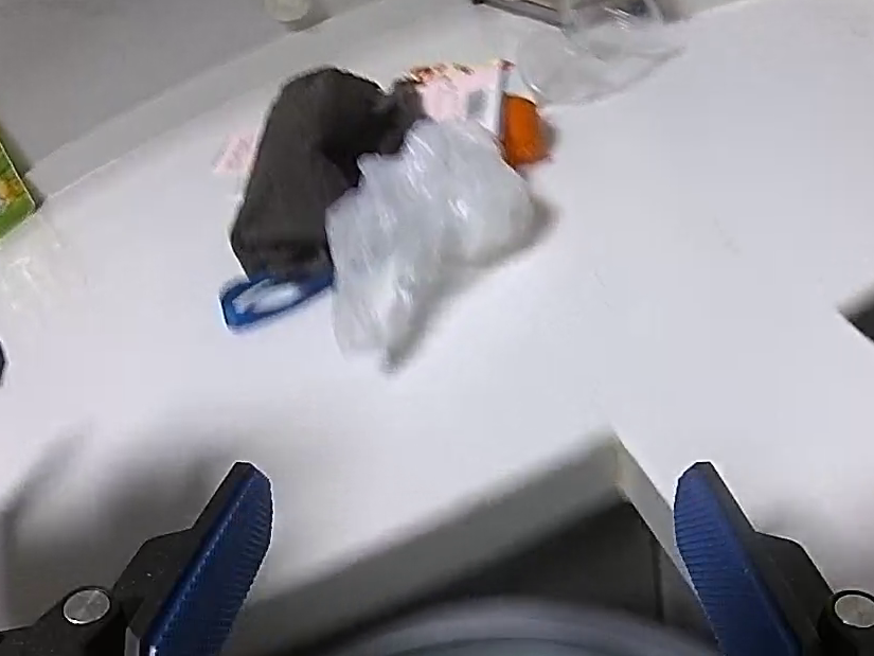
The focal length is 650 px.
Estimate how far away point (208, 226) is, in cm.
40.4
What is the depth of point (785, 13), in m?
0.449
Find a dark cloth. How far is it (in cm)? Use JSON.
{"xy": [301, 172], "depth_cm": 28.5}
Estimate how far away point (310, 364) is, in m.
0.268
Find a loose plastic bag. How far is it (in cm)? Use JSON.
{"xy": [428, 225], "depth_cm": 26.3}
